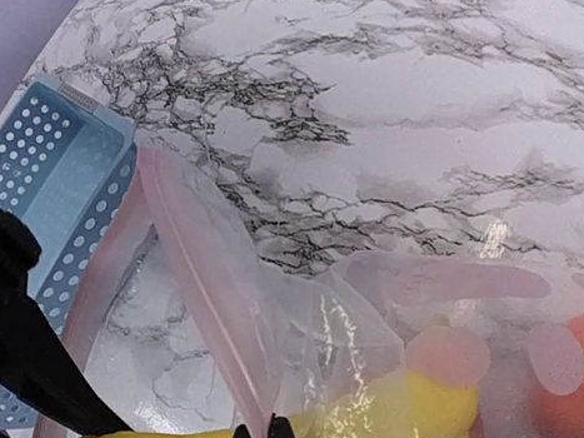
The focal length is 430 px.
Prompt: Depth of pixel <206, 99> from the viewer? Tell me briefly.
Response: The distance from the camera to pixel <206, 99> is 37.9 centimeters.

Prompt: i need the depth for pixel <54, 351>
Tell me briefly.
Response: In camera coordinates, pixel <54, 351> has a depth of 12.8 centimeters.

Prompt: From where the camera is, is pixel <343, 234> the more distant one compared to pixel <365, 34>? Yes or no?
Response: No

